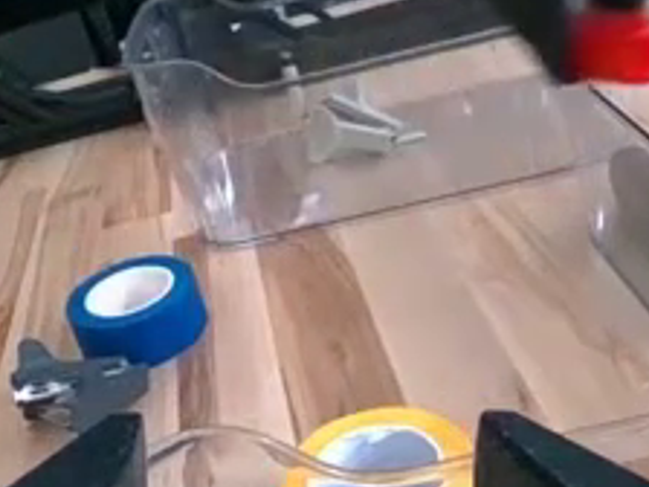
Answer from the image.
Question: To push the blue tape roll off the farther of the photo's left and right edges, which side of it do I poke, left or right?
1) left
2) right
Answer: 1

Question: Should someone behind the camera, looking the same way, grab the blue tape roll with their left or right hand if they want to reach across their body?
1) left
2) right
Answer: 2

